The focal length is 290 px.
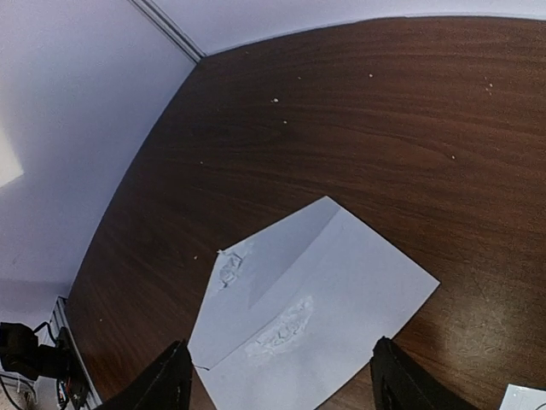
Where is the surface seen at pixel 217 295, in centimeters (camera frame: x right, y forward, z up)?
(-6.1, 28.6, -9.5)

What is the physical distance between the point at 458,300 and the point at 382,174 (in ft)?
0.424

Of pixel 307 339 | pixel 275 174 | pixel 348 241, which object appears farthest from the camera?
pixel 275 174

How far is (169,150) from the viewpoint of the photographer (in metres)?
0.504

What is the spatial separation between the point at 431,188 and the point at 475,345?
0.429 feet

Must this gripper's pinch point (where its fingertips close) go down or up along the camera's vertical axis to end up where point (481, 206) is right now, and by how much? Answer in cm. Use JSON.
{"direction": "up", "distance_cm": 5.2}

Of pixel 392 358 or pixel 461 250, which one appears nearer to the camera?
pixel 392 358

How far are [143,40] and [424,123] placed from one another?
680 millimetres

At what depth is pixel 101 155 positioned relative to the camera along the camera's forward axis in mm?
584

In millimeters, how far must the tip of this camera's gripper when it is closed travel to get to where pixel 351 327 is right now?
133

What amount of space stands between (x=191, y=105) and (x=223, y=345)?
1.506 feet

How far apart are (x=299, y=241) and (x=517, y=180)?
0.202 meters

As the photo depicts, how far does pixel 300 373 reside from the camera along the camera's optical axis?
0.207m

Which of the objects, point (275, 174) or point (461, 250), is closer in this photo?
point (461, 250)

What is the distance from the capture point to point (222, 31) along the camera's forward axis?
1.912 feet

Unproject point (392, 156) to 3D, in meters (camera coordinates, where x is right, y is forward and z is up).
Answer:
(0.107, 0.254, 0.043)

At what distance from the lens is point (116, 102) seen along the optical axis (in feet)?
1.930

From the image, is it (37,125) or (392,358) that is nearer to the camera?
(392,358)

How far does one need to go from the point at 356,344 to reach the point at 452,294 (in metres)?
0.081

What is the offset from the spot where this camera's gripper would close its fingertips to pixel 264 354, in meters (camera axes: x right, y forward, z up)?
(-0.012, 0.137, -0.078)

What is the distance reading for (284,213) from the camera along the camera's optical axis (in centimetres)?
29.4

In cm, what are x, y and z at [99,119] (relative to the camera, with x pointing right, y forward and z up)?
(-41.1, 56.4, 19.4)

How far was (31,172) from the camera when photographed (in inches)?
18.21

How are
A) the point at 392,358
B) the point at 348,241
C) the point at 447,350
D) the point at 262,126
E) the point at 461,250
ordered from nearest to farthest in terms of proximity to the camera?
the point at 392,358
the point at 447,350
the point at 461,250
the point at 348,241
the point at 262,126

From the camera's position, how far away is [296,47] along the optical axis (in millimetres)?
438

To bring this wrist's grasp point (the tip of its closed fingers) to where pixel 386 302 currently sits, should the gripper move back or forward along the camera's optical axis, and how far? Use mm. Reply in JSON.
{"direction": "forward", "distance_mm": 108}

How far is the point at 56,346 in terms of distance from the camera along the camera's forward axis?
43.1cm
